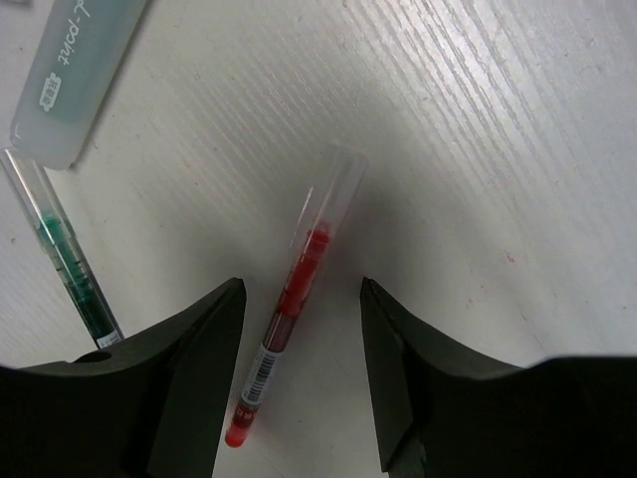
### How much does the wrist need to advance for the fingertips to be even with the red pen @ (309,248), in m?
0.007m.

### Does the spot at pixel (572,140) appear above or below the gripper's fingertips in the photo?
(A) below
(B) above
(B) above

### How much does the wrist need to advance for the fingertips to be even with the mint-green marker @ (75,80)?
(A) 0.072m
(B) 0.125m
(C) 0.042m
(C) 0.042m

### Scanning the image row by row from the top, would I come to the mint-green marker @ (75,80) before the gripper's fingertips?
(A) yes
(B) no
(A) yes

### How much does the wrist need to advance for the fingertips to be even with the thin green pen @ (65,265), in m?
0.012m.

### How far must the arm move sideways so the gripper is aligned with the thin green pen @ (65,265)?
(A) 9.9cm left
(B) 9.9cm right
(A) 9.9cm left

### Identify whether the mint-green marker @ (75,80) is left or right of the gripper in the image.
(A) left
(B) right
(A) left

